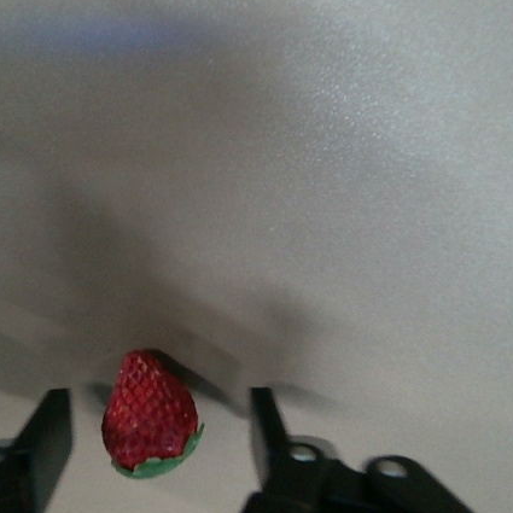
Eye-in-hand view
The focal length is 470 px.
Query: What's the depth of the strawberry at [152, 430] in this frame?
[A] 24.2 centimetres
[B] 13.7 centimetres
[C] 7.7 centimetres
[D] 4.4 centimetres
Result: B
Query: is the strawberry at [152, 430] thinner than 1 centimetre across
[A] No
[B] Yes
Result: A
